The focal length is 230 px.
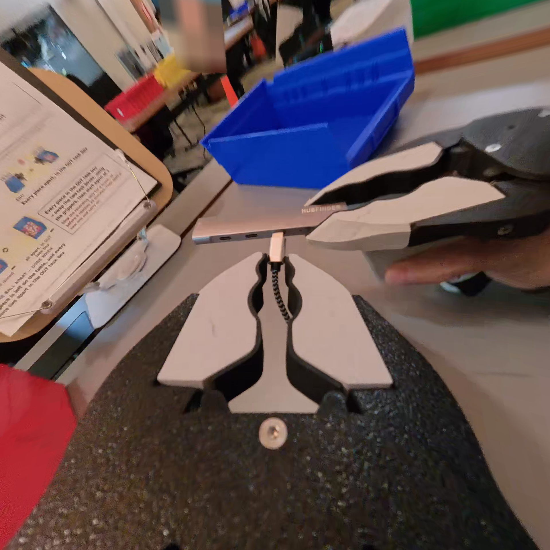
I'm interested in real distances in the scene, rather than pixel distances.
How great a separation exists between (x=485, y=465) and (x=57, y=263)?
0.441m

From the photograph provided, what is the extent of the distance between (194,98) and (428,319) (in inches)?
78.55

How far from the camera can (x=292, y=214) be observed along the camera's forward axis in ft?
0.500

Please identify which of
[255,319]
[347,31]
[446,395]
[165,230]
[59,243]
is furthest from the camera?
[347,31]

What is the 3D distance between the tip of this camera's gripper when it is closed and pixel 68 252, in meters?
0.343

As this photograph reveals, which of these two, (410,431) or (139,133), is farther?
(139,133)

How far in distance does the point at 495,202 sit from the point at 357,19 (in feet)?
3.235

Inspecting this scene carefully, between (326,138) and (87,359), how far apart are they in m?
0.489

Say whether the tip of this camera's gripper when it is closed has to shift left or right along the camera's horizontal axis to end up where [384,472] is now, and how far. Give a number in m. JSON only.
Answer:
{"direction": "right", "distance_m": 0.021}

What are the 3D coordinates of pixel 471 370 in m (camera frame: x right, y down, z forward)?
(0.144, 0.070, 0.169)

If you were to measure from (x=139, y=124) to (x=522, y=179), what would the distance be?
1.760 metres

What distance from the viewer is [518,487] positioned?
0.434ft

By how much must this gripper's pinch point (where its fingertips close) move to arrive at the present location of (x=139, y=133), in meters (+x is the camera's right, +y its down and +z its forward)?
(-0.845, -0.870, 1.297)

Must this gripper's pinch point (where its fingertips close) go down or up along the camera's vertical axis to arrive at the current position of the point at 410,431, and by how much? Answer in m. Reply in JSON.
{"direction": "down", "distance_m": 0.046}

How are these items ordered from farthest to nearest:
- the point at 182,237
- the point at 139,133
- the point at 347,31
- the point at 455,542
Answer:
1. the point at 139,133
2. the point at 347,31
3. the point at 182,237
4. the point at 455,542

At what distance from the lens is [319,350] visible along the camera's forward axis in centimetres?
7.1

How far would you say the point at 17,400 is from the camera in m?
0.271

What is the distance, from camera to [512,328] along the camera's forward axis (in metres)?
0.172

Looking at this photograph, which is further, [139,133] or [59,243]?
[139,133]

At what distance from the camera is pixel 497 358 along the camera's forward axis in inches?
6.56

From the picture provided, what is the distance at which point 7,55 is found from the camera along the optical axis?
12.10 inches

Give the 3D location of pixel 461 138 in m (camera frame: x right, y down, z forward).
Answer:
(0.112, -0.082, 0.138)

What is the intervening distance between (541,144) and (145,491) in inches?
7.78

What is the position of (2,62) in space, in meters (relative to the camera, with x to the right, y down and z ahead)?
(-0.360, -0.280, 0.305)

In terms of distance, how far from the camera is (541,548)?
11.9 cm

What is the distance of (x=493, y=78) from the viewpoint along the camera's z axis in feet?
1.094

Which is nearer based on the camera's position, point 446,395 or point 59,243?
point 446,395
